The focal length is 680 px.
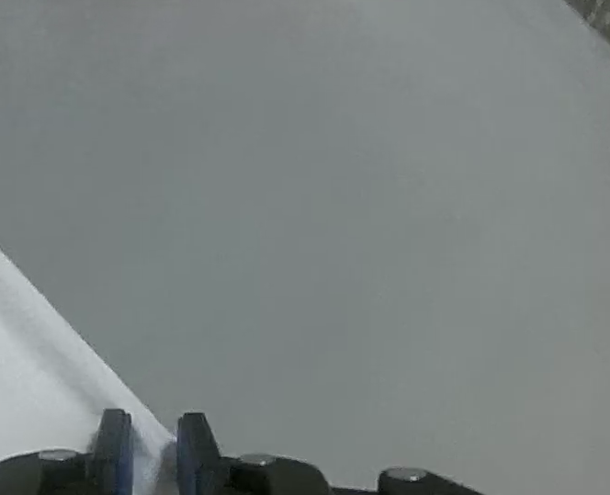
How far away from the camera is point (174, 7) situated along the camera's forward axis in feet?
0.99

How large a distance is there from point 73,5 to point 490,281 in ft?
0.70

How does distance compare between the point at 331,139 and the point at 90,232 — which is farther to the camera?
the point at 331,139

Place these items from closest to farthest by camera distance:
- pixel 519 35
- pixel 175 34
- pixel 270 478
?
pixel 270 478
pixel 175 34
pixel 519 35

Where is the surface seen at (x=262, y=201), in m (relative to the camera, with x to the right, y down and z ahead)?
(-0.015, -0.016, 0.244)

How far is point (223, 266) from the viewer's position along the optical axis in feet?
0.70

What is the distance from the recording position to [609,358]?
0.32m

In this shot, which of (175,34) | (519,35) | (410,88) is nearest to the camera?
(175,34)

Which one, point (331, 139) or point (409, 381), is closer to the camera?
point (409, 381)

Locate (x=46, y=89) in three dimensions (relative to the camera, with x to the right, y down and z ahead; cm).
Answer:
(-8.8, -5.6, 22.2)

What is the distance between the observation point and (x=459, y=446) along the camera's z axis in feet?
0.72

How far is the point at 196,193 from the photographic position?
228mm

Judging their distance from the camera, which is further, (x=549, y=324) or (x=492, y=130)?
(x=492, y=130)

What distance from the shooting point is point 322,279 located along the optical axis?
0.23m

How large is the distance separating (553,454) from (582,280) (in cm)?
13.5

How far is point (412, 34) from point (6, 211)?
334mm

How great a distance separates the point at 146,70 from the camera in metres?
0.26

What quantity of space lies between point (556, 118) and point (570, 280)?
208 mm

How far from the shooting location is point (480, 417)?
0.775 feet

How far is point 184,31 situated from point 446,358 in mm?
178

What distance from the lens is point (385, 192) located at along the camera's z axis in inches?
11.56

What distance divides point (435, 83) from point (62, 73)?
245 mm

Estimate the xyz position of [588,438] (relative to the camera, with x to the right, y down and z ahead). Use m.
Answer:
(0.124, 0.078, 0.267)
